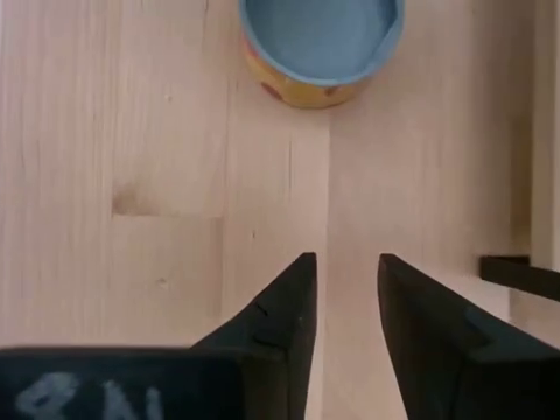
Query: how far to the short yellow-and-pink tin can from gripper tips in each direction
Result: left: 1 cm; up: 6 cm; forward: 7 cm
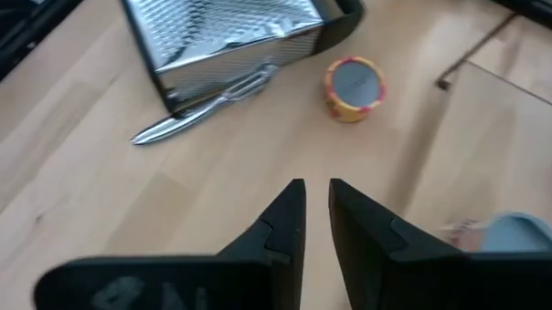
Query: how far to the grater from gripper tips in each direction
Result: left: 8 cm; up: 6 cm; forward: 19 cm
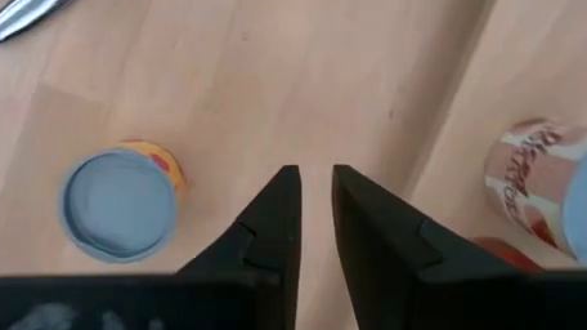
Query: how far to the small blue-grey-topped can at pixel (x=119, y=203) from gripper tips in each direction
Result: left: 10 cm; down: 7 cm; forward: 11 cm
